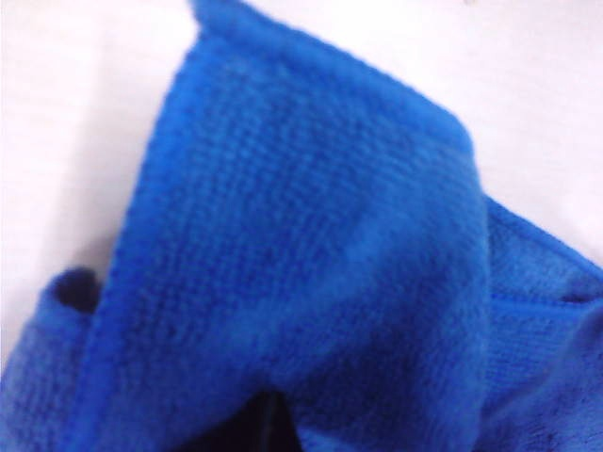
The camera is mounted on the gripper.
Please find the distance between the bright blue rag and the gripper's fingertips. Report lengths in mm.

About 35 mm

